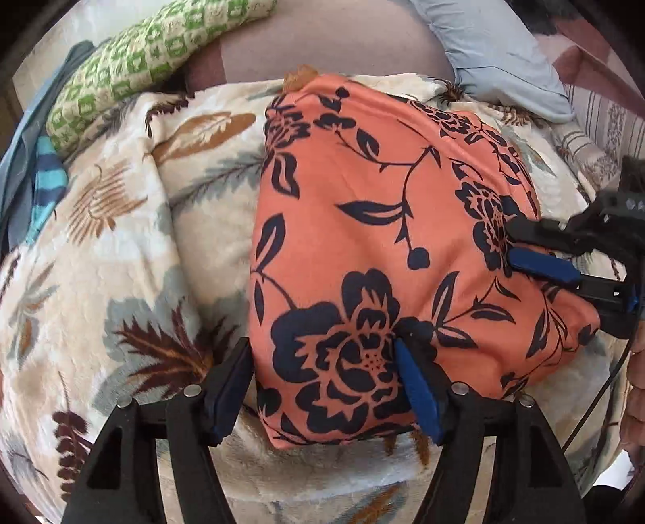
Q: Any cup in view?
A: No
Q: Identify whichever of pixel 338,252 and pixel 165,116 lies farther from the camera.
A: Pixel 165,116
